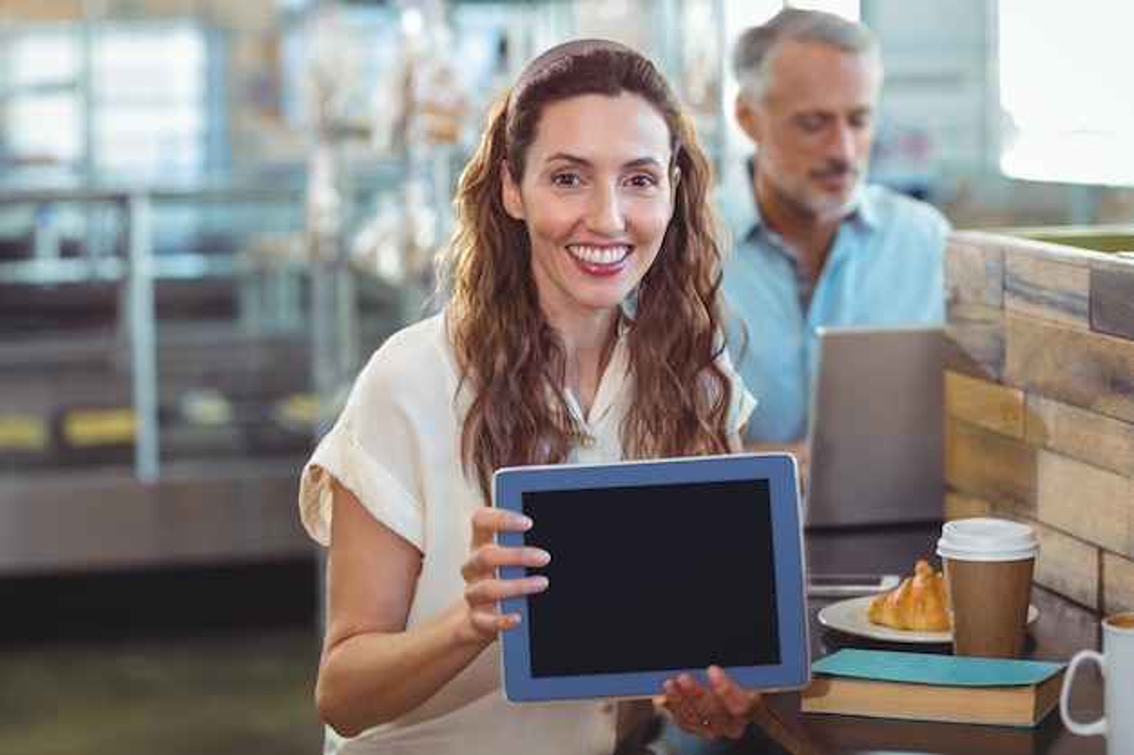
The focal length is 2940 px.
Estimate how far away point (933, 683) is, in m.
2.375
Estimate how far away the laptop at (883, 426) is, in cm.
317.7
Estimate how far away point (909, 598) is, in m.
2.603
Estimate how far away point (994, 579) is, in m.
2.492
